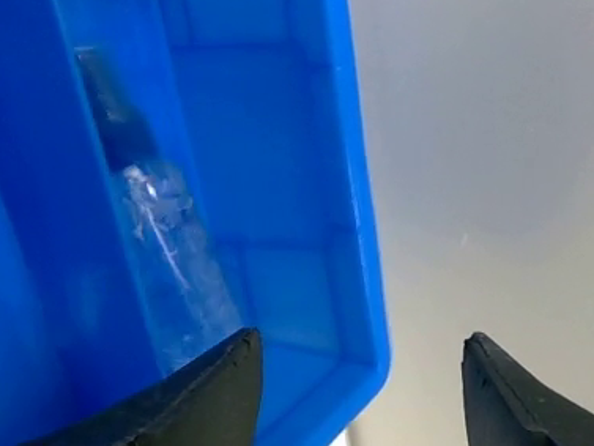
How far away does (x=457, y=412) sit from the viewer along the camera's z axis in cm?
32.2

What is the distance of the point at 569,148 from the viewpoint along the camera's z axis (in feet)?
0.77

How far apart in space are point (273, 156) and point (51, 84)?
89mm

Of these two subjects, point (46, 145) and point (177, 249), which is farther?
point (177, 249)

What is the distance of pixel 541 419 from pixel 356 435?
0.31 m

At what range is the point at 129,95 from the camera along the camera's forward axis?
23.5cm

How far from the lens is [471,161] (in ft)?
0.88

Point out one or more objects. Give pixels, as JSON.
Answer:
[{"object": "clear tube", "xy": [166, 229]}]

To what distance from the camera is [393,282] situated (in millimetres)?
322

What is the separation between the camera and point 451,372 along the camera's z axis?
0.32 m

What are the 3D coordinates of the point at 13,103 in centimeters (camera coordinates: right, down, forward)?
(-7.6, -3.2, 18.1)

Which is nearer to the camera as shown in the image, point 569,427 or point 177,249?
point 569,427

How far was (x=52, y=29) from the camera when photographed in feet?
0.52

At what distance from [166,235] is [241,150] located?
43 mm

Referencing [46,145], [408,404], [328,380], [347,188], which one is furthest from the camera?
[408,404]

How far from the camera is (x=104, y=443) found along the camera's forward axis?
82 mm

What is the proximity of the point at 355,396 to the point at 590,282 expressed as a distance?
111mm

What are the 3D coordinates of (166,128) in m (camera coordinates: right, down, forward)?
(-0.049, -0.036, 0.249)
